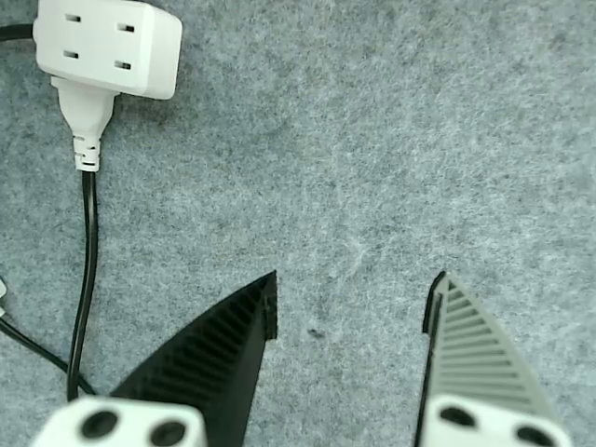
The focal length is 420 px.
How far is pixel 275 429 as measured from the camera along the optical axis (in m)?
0.211

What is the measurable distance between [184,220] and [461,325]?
120 millimetres

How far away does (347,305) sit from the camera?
189 mm

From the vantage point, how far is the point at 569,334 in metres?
0.188

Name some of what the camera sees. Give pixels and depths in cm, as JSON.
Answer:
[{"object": "white outlet socket", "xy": [107, 47], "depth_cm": 13.8}]

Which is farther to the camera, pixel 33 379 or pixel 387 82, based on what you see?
pixel 33 379

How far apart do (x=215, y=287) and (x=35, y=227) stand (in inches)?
3.26

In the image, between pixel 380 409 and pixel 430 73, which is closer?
pixel 430 73

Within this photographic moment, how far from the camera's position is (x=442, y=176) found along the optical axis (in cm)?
17.0

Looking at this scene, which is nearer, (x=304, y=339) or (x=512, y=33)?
(x=512, y=33)

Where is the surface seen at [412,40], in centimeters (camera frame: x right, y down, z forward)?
(4.5, -6.6, 15.7)

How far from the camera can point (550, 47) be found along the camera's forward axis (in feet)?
0.508

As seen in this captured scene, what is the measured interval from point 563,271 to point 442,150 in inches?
2.95

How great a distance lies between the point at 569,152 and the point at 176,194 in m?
0.158

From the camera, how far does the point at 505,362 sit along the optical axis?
0.089 m

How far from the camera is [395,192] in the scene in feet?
0.568

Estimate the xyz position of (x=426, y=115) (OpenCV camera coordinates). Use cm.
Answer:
(5.3, -4.0, 16.4)

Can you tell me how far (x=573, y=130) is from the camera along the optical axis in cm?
16.2
